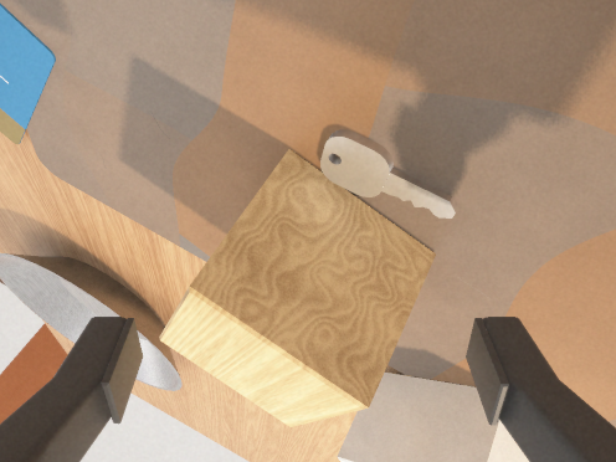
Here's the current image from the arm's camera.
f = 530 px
[INFO] the key located at [378, 173] distance from lens (centimeters): 14.8
[INFO] foreground pick, the block located at [302, 298] vs the spot at [543, 24]: spot at [543, 24]
[INFO] lens-to-spot at [607, 83] distance (centimeters): 10.5
